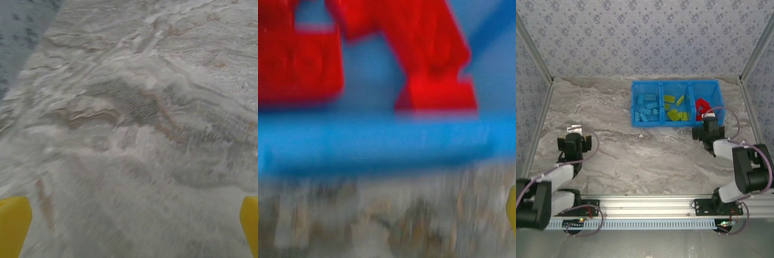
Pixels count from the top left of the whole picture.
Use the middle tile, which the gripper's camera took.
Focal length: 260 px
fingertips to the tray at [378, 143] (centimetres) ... 2.6
